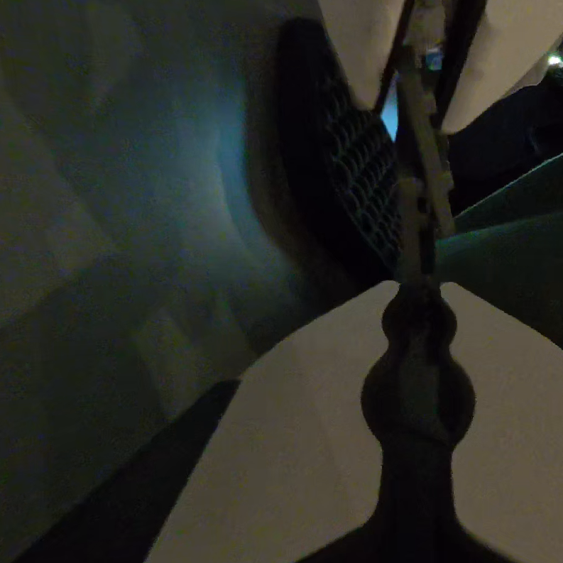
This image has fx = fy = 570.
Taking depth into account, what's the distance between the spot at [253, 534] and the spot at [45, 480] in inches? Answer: Between the spot at [253, 534] and the spot at [45, 480], the distance is 3 inches.
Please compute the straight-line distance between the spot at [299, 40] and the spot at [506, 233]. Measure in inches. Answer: In the real scene, the spot at [299, 40] and the spot at [506, 233] are separated by 5 inches, point to point.
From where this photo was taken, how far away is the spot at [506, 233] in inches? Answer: In this image, the depth of the spot at [506, 233] is roughly 10 inches.
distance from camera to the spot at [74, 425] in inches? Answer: Measured from the camera, the spot at [74, 425] is 6 inches away.
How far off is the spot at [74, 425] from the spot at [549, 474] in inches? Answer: The segment joining the spot at [549, 474] and the spot at [74, 425] has a length of 4 inches.
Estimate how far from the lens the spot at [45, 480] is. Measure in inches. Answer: Looking through the camera, the spot at [45, 480] is about 5 inches away.
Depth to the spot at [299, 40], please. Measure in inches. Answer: The spot at [299, 40] is at a depth of 12 inches.
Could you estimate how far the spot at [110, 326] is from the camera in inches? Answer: From where the picture was taken, the spot at [110, 326] is about 6 inches away.
